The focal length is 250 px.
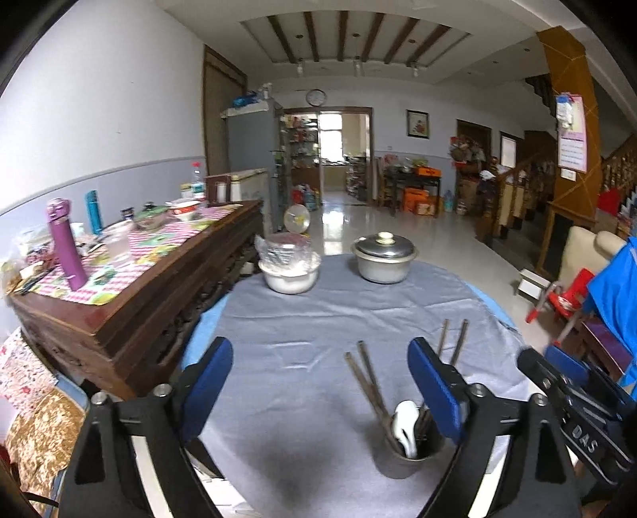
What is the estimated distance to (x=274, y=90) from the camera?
3.770 meters

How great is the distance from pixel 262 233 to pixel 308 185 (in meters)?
3.809

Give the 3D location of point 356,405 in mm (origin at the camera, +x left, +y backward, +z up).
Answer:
(-68, -387, -234)

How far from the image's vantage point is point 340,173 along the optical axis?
4.842 metres

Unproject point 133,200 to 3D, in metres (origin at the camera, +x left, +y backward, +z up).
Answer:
(1.305, -1.317, 0.517)

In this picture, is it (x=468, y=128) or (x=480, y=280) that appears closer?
(x=480, y=280)

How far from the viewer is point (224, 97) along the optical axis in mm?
2463

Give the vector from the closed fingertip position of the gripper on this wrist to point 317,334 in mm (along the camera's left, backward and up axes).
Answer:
(2, -437, -108)

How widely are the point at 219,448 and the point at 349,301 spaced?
507 mm

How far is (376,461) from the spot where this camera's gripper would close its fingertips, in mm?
296

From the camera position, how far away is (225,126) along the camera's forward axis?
8.594 feet

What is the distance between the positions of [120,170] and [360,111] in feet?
14.120

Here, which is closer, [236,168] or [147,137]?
[147,137]

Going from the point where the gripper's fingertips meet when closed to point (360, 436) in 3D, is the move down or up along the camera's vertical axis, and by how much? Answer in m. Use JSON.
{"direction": "down", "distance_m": 0.230}

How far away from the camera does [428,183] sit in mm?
3873

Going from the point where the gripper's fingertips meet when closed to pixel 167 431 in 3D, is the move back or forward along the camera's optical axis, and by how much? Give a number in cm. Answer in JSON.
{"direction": "back", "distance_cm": 7.9}

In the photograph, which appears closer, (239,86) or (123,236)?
(123,236)

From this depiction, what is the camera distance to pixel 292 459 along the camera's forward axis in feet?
0.967

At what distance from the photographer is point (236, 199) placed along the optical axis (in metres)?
1.780

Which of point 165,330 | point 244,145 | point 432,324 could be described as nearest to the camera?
point 165,330

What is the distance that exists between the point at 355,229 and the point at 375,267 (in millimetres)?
2638

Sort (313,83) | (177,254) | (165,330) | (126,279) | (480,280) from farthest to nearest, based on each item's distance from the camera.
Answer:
(313,83) > (480,280) > (177,254) > (165,330) > (126,279)

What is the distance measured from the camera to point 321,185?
4701mm

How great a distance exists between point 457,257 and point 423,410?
2598 millimetres

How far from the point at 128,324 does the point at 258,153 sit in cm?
295.4

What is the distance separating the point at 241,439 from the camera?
0.323 metres

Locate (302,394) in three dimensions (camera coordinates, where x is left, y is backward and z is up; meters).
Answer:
(0.028, -0.413, -0.223)
